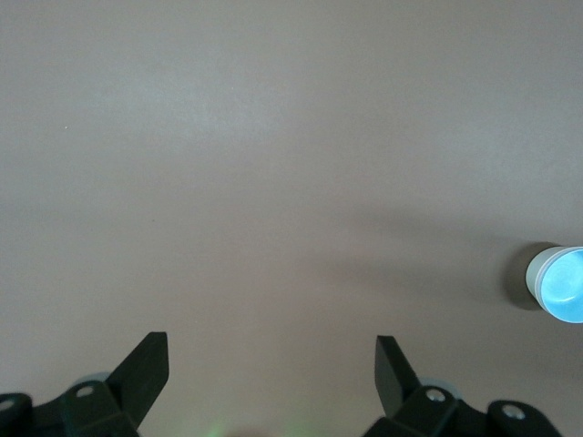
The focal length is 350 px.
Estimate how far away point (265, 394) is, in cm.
64.8
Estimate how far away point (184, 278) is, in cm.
61.6
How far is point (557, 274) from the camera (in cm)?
54.5
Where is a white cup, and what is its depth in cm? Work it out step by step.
Pixel: (556, 270)
Endpoints: (554, 248), (554, 316)
Size in pixels = 316 - 248 = 68 px
Physical size ≈ 10.8 cm
Depth = focal length · physical size / size in pixels = 350 · 10.8 / 68 = 55.6 cm
